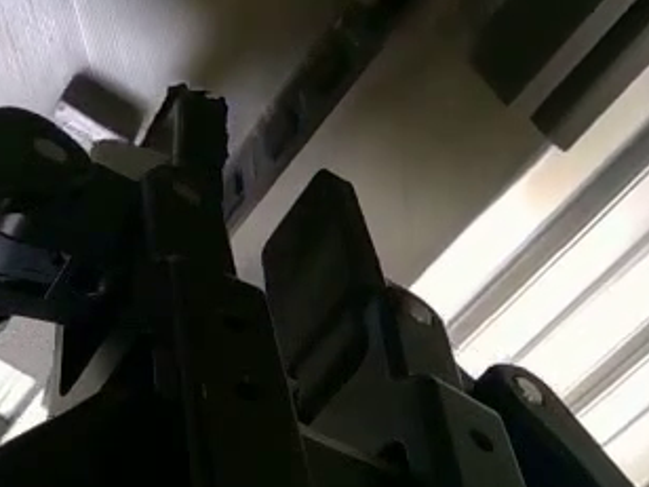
how far apart pixel x=382, y=186 and pixel x=456, y=190
Use millimeters.
16 mm.
how far apart pixel x=310, y=365 and pixel x=146, y=327
Use millimeters.
37 mm.
how far apart pixel x=243, y=112 and pixel x=287, y=74
Use millimeters.
12 mm.
I'm trying to figure out if pixel x=310, y=365 or pixel x=382, y=186 is closer to the camera. Which?
Pixel x=310, y=365.
Looking at this photo, what's the depth of pixel x=456, y=190, in millimeters?
185 mm.
Where along the depth axis is pixel x=146, y=327, counting from the camera, in millimeters?
92 mm.
